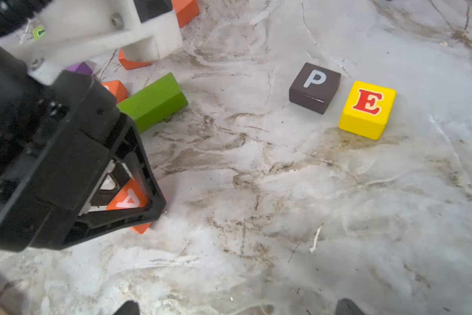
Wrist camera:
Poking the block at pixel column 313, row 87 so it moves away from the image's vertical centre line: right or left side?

left

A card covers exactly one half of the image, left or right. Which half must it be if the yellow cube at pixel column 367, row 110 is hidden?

right

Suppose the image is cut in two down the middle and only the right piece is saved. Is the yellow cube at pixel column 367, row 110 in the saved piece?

yes

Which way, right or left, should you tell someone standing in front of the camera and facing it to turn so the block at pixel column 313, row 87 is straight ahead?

left

